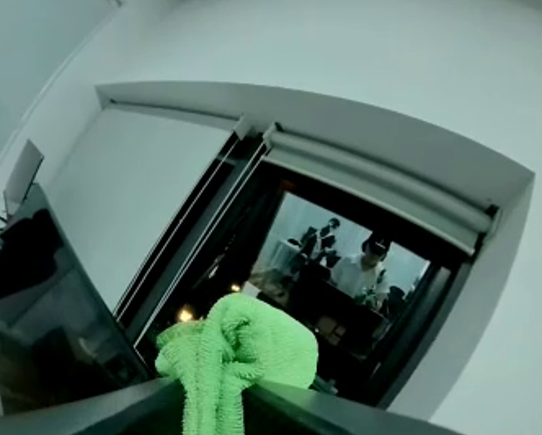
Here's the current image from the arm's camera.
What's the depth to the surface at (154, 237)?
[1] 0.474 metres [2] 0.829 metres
2
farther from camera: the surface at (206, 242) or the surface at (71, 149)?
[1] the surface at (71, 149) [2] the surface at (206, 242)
1
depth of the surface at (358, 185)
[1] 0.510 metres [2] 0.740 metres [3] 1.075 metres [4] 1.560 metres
2
